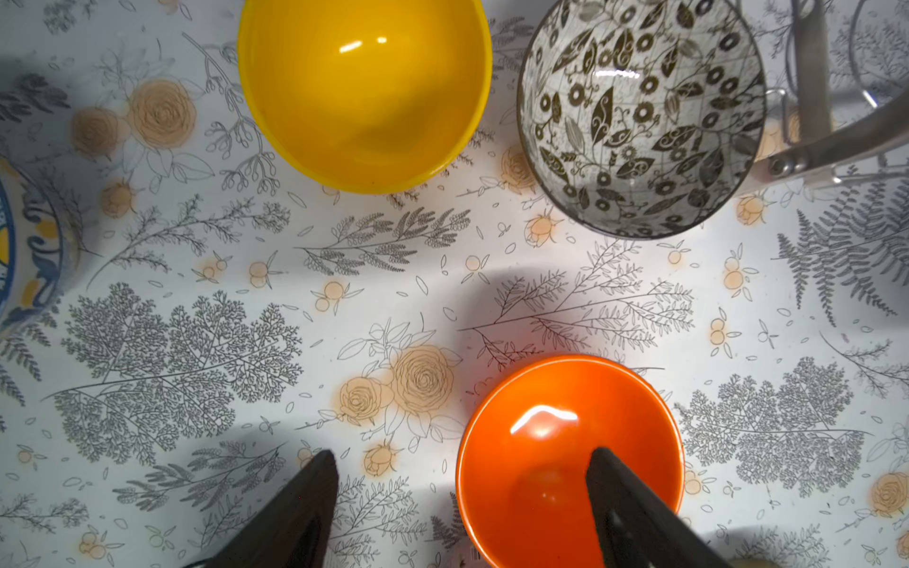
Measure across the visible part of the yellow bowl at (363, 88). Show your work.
True span ≈ 10.7 cm
Edge pixels: (245, 97), (488, 97)
Apparent span = 488 - 245 = 243 px
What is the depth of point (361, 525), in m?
0.21
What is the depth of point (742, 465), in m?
0.22
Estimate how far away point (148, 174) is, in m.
0.20
